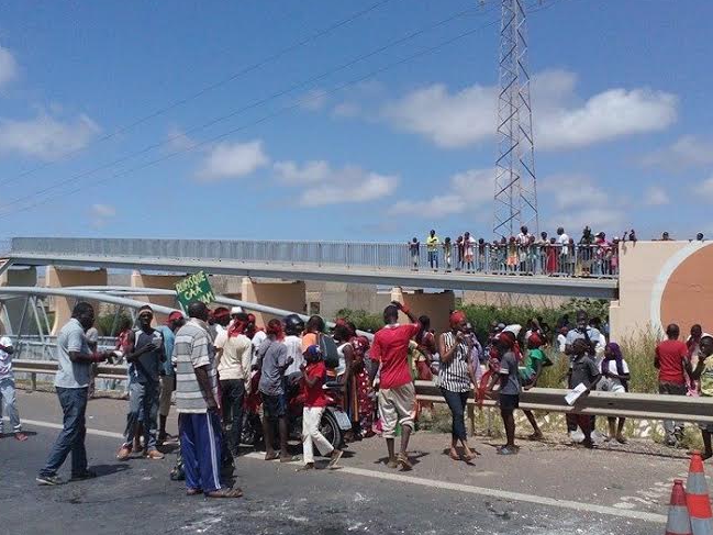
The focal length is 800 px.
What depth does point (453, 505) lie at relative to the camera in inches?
287

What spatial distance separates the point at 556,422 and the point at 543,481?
3.82 meters

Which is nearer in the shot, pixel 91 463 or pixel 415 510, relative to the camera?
pixel 415 510

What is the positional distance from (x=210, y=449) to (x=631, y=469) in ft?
14.8

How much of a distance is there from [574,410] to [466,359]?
1593 millimetres

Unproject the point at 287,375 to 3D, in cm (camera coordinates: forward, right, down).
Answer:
(967, -84, 130)

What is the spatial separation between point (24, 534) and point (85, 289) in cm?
1623

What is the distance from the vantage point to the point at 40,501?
7.63 meters

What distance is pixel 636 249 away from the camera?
24.2m

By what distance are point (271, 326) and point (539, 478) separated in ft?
11.6

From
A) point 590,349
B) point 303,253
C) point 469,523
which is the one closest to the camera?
point 469,523

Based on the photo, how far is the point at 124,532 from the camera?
21.6ft

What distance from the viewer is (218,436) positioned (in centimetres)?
807

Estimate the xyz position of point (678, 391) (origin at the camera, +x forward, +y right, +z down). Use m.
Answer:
(10.71, 4.27, 1.65)

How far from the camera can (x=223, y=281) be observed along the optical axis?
5393 centimetres

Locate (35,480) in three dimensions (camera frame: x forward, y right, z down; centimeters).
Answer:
(852, -344, 229)

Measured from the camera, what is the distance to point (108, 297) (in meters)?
18.0

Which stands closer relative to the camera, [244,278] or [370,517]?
[370,517]

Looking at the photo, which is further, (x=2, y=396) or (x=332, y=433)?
(x=2, y=396)

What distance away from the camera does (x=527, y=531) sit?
6505 mm

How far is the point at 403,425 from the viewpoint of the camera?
354 inches

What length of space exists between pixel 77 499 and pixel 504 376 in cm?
506

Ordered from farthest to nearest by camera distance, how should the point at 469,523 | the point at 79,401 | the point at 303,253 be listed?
the point at 303,253
the point at 79,401
the point at 469,523
